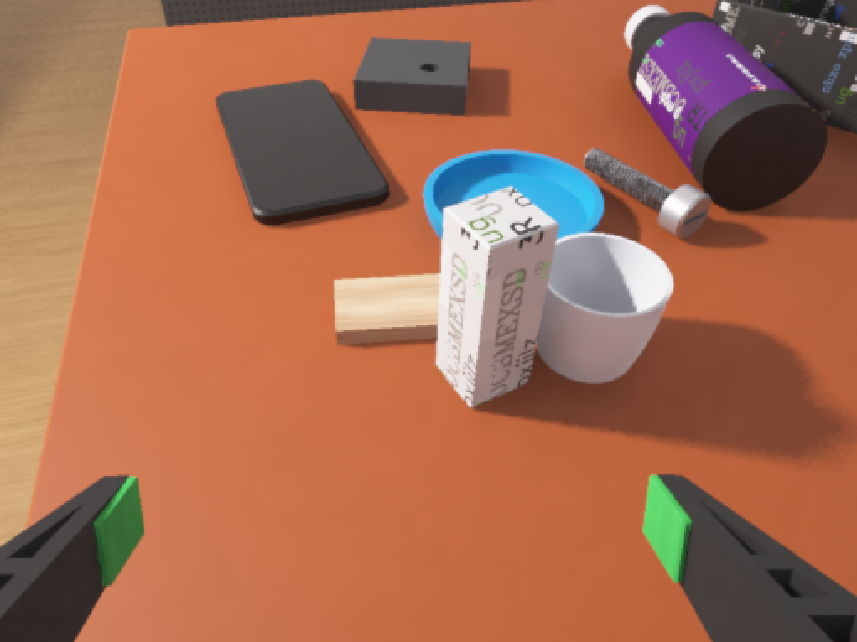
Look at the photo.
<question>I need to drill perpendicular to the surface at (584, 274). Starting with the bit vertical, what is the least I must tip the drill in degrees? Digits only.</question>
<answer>84</answer>
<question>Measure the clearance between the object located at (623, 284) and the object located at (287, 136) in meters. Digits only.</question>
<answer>0.11</answer>
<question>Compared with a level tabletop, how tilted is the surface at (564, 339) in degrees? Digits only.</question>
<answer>84</answer>
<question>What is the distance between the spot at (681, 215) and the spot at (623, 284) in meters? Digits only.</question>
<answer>0.07</answer>
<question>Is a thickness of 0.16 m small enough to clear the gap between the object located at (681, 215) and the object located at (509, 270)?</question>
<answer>nope</answer>
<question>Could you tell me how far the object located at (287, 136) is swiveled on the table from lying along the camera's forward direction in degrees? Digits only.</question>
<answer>23</answer>
